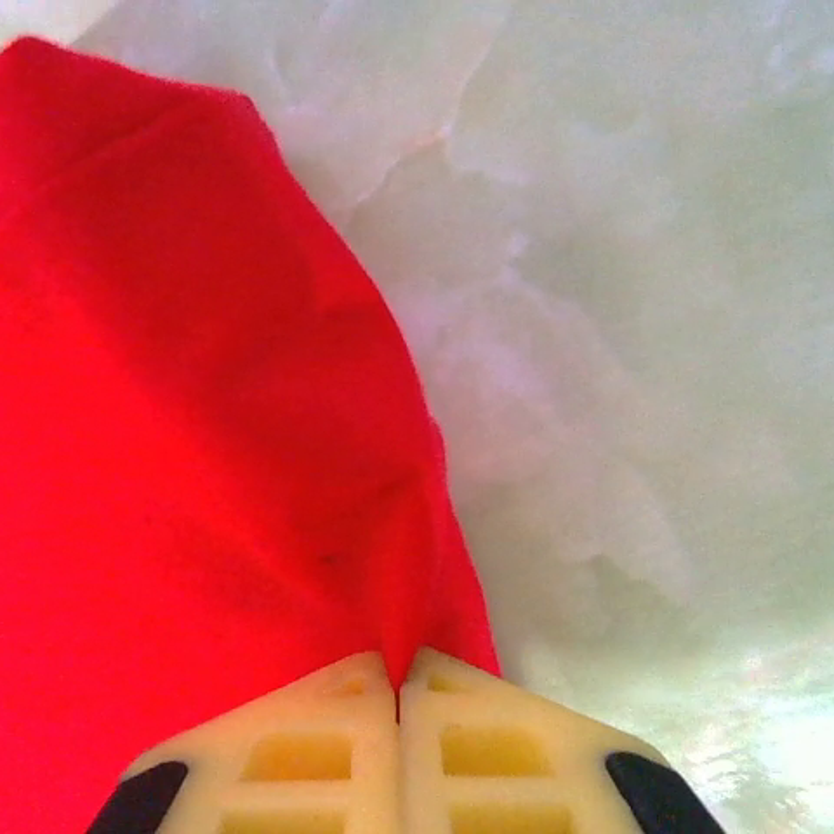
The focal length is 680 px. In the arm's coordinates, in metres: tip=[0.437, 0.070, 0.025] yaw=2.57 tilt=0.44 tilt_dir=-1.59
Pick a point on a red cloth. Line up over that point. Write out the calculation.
Red cloth: at (132, 468)
Where the gripper would land: (415, 646)
Error right in the picture ≈ -0.045 m
Error up in the picture ≈ 0.028 m
Picture right, in the arm's axes = (cos(yaw), sin(yaw)) = (cos(2.57), sin(2.57)) = (-0.841, 0.541)
Picture up, in the arm's axes = (-sin(yaw), cos(yaw)) = (-0.541, -0.841)
Move = error right × picture right + error up × picture up = -0.045 × (-0.841, 0.541) + 0.028 × (-0.541, -0.841) = (0.023, -0.048) m
Target = tip + move = (0.437, 0.070) + (0.023, -0.048) = (0.460, 0.022) m
Distance to move = √(0.023² + (-0.048)²) = 0.053 m
Already lined up (within 0.02 m)? 0.053 ≥ 0.02, so no
